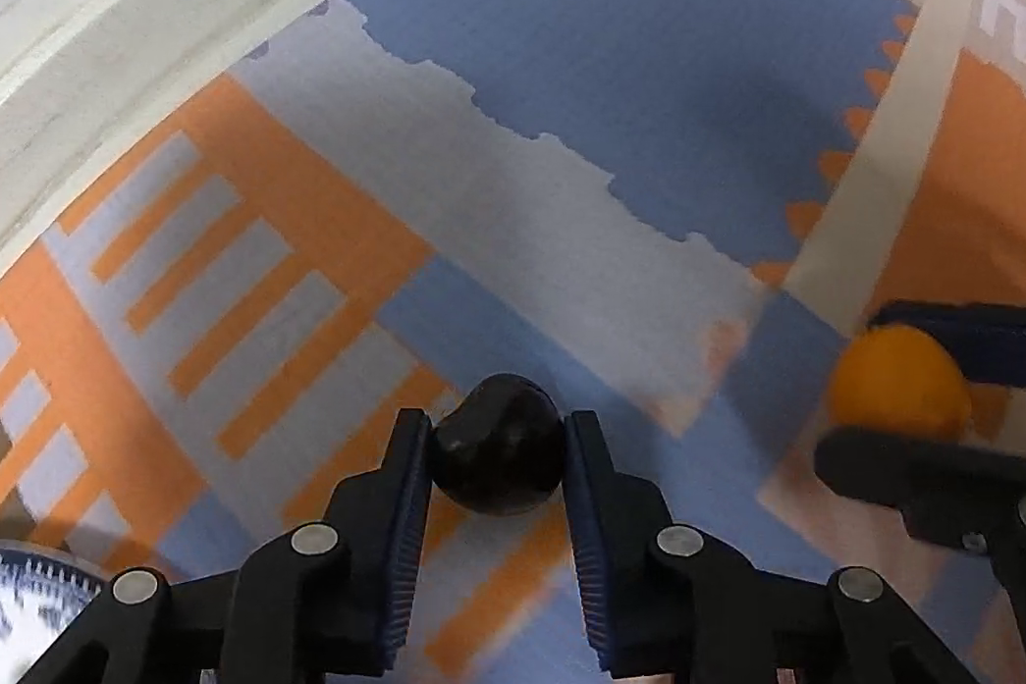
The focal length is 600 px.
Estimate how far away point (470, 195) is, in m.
0.166
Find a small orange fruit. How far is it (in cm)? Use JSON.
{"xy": [892, 381], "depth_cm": 9.9}
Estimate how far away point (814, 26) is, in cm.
19.8
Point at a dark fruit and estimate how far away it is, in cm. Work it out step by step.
Location: (500, 443)
Opposite edges: (454, 500), (552, 401)
Apparent span = sqrt((552 - 454)^2 + (500 - 401)^2) = 139 px
Real span ≈ 2.6 cm
Depth = focal length * real span / apparent span = 600 * 2.6 / 139 = 11.2 cm
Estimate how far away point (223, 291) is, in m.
0.155
